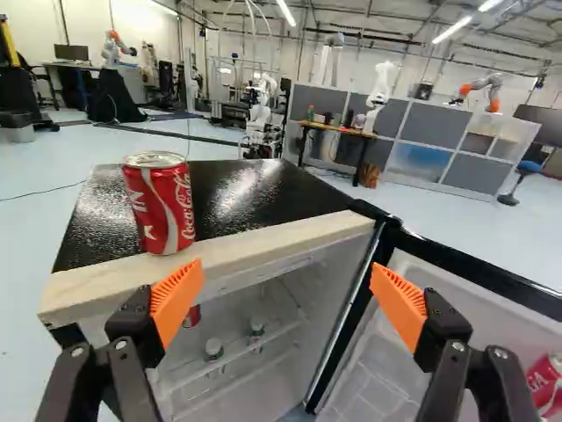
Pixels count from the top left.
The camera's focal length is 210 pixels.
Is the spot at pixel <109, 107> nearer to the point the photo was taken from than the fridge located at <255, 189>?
no
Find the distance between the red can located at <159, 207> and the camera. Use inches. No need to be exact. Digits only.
8
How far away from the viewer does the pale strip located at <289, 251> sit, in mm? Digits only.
292
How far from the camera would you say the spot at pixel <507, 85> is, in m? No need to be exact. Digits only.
6.10
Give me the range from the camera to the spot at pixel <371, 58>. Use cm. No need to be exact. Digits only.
665
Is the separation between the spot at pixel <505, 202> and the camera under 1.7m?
no
